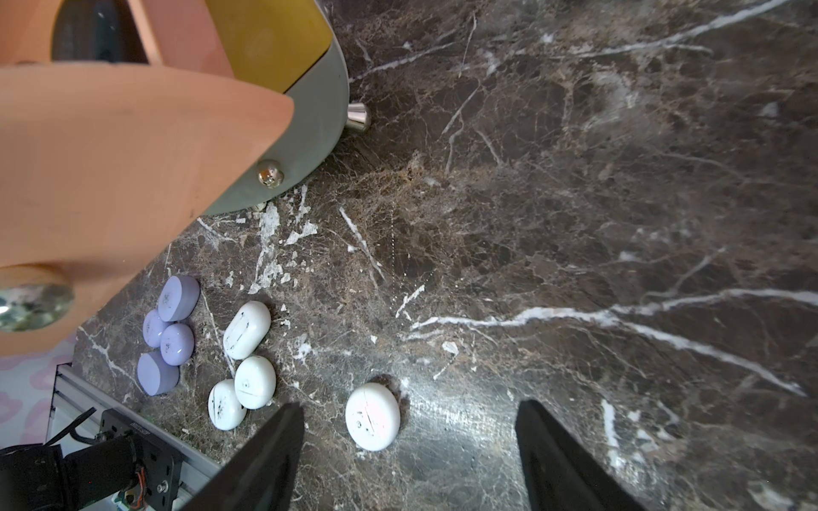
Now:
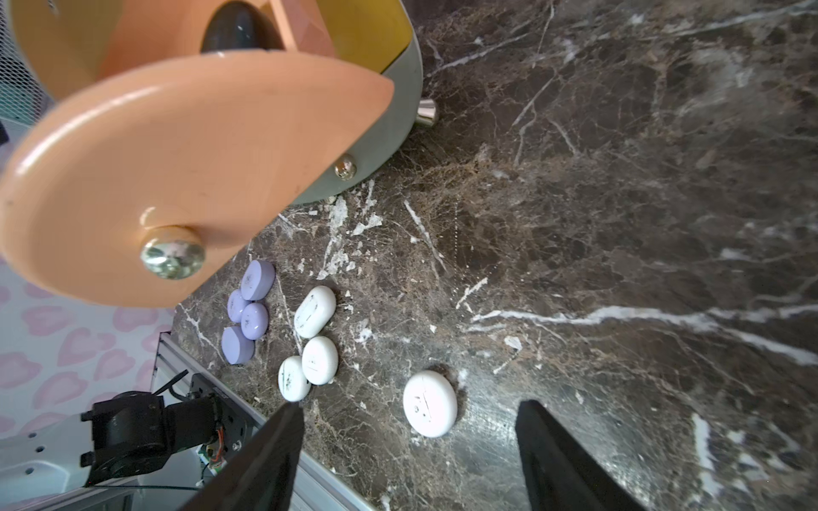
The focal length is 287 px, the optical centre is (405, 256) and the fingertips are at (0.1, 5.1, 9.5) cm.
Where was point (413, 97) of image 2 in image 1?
[341, 102]
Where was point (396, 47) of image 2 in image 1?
[316, 50]
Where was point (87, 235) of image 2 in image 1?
out of view
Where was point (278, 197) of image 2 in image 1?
[164, 225]
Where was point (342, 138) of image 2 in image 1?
[238, 160]
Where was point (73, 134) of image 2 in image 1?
out of view
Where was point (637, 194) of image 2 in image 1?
[552, 203]
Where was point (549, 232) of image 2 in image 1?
[479, 239]
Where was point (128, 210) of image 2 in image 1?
out of view
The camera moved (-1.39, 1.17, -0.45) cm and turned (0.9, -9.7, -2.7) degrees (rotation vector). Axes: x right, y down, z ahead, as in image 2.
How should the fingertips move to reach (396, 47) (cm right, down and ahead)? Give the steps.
Same point in image 1: (316, 50)
Lens distortion: small, but non-square pixels can throw off triangulation
Depth ≈ 19.8 cm
Right of the camera ≈ -0.6 cm
Down from the camera ≈ -13.5 cm
From the fingertips = (right, down, depth) - fingertips = (-0.6, -13.5, 19.8) - (0.1, 5.1, 9.5) = (-0.7, -18.6, 10.3) cm
Between the fingers? no
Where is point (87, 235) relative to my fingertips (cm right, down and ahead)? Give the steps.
Same point in image 1: out of view, so can't triangulate
Depth ≈ 10.9 cm
Right of the camera ≈ -12.2 cm
Down from the camera ≈ -0.7 cm
From the fingertips = (right, down, depth) - fingertips = (-12.2, -0.7, 10.9) - (0.1, 5.1, 9.5) = (-12.3, -5.8, 1.4) cm
Between the fingers? no
